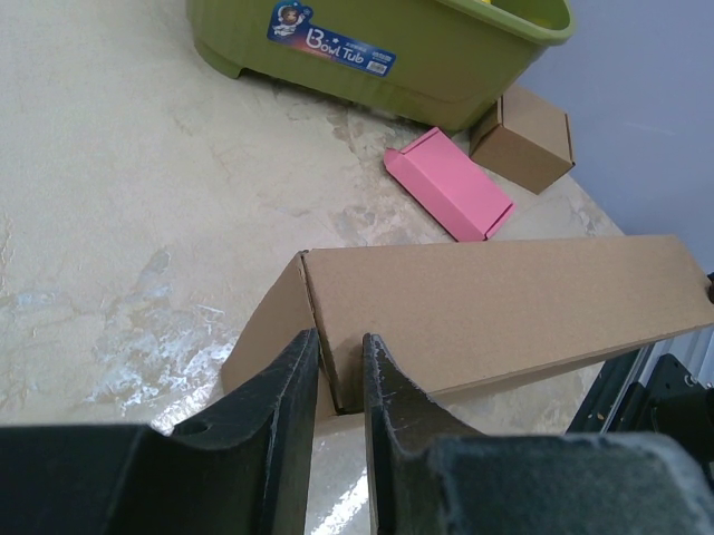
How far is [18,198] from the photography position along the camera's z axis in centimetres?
30.3

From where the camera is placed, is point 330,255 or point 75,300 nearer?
point 330,255

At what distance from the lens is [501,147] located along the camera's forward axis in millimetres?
516

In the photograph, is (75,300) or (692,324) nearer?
(692,324)

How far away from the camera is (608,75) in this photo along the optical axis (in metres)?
0.576

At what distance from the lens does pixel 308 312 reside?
0.152m

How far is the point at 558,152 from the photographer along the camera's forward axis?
0.517 metres

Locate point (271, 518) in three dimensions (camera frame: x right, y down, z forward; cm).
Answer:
(-1.4, 3.8, 6.6)

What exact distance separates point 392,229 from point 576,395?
24.7 centimetres

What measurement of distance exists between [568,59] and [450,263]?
1.850 feet

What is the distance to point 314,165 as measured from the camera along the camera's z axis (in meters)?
0.430

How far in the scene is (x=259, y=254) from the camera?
36.0cm

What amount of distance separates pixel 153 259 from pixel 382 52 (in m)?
0.275

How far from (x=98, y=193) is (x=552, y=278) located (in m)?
0.322

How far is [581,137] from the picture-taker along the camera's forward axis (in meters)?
0.634

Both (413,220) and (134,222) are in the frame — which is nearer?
(134,222)

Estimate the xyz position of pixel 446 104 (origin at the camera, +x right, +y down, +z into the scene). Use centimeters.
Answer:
(9.0, -18.1, 47.0)

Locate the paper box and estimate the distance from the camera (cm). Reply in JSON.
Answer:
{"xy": [492, 313], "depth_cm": 17.9}
